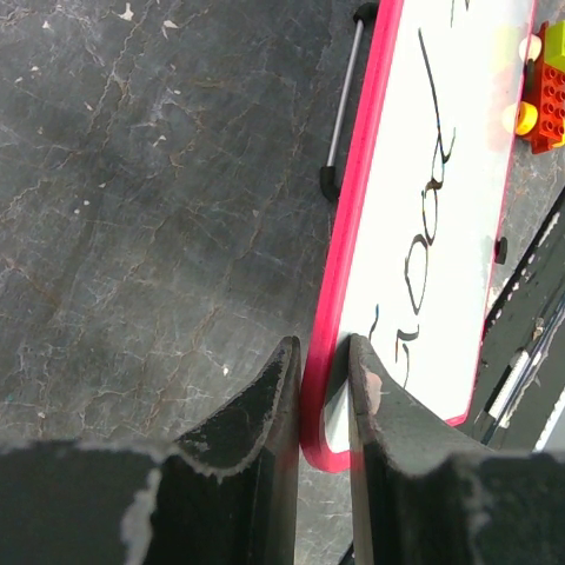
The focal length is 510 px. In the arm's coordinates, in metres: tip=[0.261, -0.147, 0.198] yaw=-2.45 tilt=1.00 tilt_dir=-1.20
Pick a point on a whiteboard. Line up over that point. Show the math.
Whiteboard: pixel (404, 291)
Spot straight below the gripper: (189, 326)
Error right in the picture ≈ 0.040 m
Error up in the picture ≈ 0.017 m
Picture right, in the arm's axes = (cos(yaw), sin(yaw)) = (cos(-2.45), sin(-2.45)) = (-0.770, -0.638)
Picture up, in the arm's axes = (-sin(yaw), cos(yaw)) = (0.638, -0.770)
Move = error right × picture right + error up × picture up = 0.040 × (-0.770, -0.638) + 0.017 × (0.638, -0.770) = (-0.020, -0.039) m
New position = tip + move = (0.261, -0.147) + (-0.020, -0.039) = (0.241, -0.186) m
Length of the move = √((-0.020)² + (-0.039)²) = 0.044 m
Lined up to begin with (within 0.02 m)? 0.044 ≥ 0.02, so no
